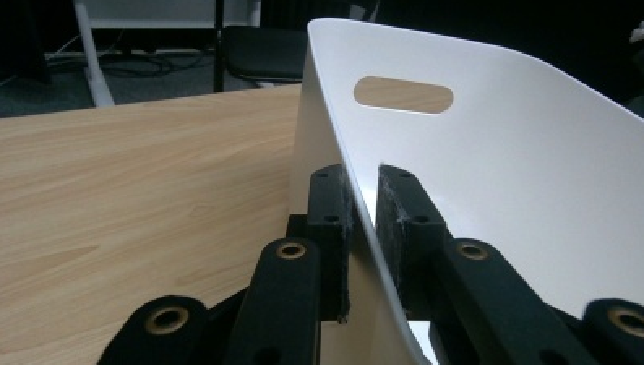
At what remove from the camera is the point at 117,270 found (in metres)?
0.23

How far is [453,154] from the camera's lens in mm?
313

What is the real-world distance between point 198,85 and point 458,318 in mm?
1869

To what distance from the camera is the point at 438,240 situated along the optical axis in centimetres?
7.6

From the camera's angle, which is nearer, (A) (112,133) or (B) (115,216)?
(B) (115,216)

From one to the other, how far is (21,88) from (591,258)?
1.95 metres

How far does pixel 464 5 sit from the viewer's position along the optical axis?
1080 mm

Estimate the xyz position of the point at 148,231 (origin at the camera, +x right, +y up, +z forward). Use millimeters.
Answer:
(-126, -36, 258)

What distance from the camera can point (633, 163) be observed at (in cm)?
21.8

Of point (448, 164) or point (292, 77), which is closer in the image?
point (448, 164)

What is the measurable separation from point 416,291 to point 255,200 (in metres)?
0.24

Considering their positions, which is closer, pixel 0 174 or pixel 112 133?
pixel 0 174

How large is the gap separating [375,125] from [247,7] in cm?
169.7

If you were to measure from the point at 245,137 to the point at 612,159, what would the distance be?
0.32m

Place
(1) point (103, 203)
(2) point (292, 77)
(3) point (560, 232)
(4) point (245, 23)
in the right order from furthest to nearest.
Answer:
(4) point (245, 23) → (2) point (292, 77) → (1) point (103, 203) → (3) point (560, 232)

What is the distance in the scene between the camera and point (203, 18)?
1.69 m

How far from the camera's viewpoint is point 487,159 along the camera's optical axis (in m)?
0.30

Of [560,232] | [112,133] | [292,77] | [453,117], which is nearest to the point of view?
[560,232]

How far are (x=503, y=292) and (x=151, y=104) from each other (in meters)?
0.42

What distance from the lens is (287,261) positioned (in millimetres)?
70

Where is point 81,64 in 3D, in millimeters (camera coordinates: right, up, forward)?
(-1128, 557, 1667)

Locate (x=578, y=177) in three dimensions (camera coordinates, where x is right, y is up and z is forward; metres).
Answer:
(0.183, 0.004, 0.247)

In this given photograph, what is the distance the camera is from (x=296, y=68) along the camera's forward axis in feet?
3.35
